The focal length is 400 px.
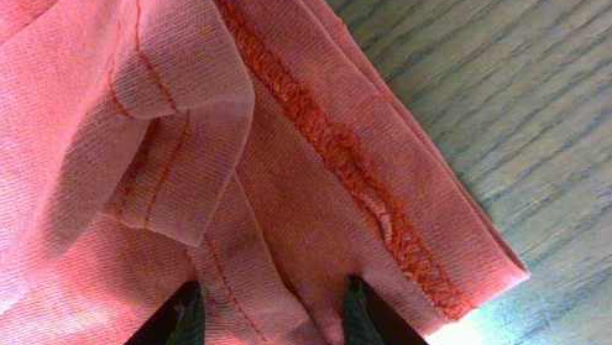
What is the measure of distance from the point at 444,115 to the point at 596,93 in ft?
0.10

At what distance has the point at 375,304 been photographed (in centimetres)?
8.0

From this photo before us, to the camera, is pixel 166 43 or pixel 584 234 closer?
pixel 166 43

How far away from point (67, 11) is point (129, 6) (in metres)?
0.02

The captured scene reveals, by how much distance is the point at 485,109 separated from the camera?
90 mm

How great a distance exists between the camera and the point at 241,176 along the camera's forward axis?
9.0 centimetres

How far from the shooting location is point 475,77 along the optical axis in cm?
8.9

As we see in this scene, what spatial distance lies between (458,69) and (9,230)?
0.11 metres

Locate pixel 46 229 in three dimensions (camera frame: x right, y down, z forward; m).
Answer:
(-0.057, 0.013, 0.083)

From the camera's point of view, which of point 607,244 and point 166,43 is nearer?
point 166,43

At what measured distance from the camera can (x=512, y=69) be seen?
0.291ft

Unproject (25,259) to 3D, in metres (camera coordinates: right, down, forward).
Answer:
(-0.064, 0.020, 0.087)

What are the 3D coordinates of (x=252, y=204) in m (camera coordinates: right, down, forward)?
(-0.012, 0.007, 0.092)

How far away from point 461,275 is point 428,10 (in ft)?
0.19

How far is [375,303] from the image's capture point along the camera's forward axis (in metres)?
0.08

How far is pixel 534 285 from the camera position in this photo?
0.10 m

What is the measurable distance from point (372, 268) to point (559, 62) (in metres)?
0.06

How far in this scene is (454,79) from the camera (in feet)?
0.29

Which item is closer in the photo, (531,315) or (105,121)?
(105,121)

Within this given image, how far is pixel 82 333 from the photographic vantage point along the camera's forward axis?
0.09 m

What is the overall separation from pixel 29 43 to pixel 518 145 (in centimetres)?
11.0
